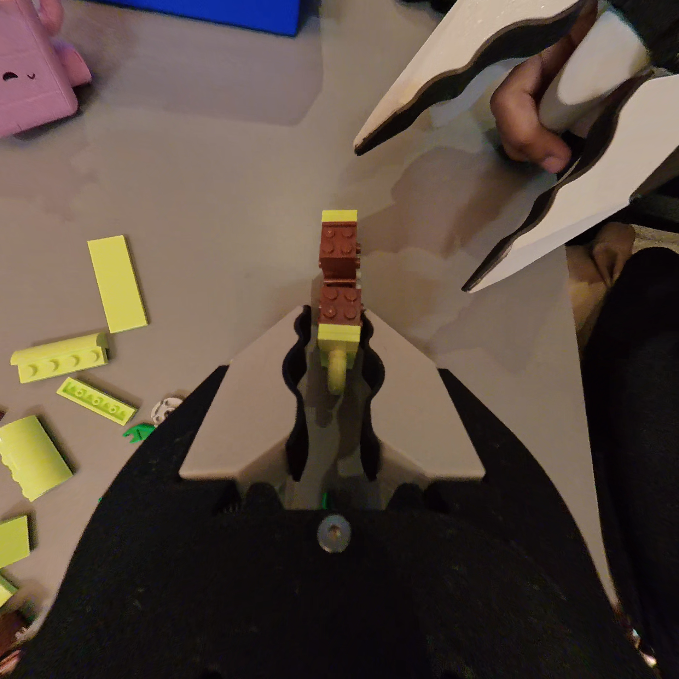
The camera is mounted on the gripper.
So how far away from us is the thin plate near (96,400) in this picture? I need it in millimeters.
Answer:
~131 mm
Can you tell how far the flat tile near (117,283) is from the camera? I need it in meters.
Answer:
~0.140 m
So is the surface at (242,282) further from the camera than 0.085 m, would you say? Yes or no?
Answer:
Yes
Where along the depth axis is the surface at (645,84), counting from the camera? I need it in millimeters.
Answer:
~101 mm
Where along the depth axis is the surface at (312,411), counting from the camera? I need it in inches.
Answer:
~6.0 in
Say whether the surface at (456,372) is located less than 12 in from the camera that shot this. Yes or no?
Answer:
Yes
